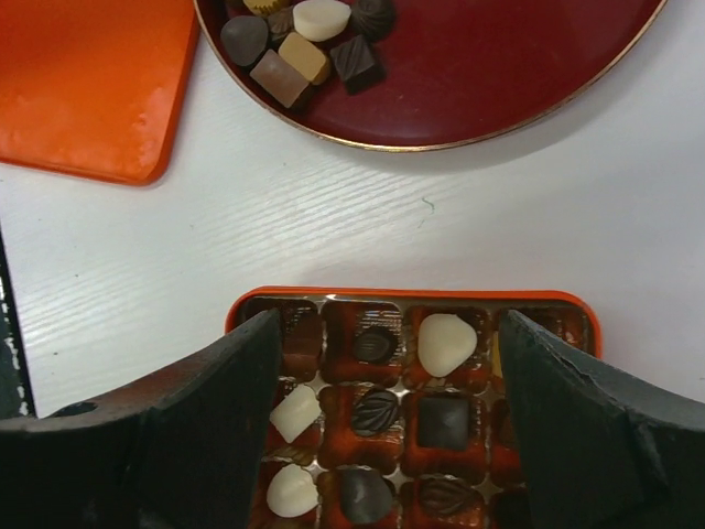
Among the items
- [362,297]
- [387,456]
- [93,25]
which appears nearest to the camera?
[362,297]

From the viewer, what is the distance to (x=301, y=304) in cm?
24.9

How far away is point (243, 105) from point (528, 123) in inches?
7.30

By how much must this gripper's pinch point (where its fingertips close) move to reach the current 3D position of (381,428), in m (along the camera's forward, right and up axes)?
(0.115, 0.005, -0.074)

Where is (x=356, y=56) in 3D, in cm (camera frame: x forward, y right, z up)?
(28.3, 0.3, 12.3)

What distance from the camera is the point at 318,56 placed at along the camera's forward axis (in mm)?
287

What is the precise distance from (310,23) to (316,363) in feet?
0.640

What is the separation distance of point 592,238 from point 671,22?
130 millimetres

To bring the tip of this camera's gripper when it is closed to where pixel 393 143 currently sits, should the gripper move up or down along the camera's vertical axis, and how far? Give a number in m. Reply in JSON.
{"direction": "up", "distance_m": 0.089}

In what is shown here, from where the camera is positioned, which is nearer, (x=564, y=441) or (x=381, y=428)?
(x=564, y=441)

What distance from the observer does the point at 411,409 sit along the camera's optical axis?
0.256 m

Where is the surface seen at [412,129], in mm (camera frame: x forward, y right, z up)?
(285, 37, 81)

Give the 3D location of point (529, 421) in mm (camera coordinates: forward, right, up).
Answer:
(111, 43, -38)

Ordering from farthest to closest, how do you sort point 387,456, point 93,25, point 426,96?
1. point 93,25
2. point 426,96
3. point 387,456

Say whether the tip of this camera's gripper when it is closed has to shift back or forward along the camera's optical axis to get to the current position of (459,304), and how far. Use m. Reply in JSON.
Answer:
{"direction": "forward", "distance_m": 0.075}

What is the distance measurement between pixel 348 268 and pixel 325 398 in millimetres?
80

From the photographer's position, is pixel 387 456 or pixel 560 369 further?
pixel 387 456

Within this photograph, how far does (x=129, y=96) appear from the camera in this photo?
346mm

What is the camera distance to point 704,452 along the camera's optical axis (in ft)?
0.156

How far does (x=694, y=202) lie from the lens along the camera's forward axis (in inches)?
9.52

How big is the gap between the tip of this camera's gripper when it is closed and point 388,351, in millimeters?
124

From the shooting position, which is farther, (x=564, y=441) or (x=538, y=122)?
(x=538, y=122)

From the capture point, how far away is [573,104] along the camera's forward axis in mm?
264

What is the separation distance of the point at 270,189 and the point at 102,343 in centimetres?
16.0

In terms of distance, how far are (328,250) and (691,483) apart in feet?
0.840

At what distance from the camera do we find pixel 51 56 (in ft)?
1.207

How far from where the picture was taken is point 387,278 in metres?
0.287
